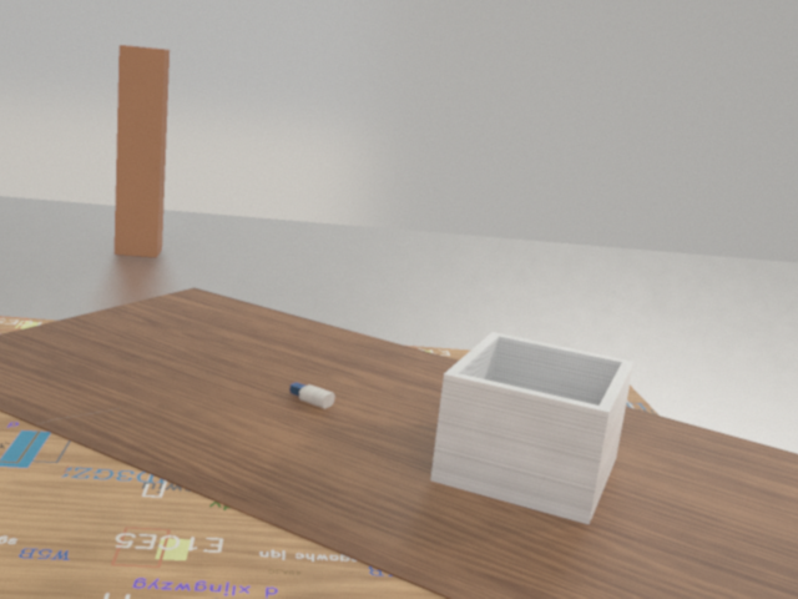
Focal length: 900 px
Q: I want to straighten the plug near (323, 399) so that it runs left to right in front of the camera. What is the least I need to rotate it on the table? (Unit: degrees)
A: 32
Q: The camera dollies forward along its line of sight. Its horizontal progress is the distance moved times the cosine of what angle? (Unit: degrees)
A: 15
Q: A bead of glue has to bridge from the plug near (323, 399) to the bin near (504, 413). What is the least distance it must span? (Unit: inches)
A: 4.1
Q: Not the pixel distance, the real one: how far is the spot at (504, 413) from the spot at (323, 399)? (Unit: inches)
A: 6.5
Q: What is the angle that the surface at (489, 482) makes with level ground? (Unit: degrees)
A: 90
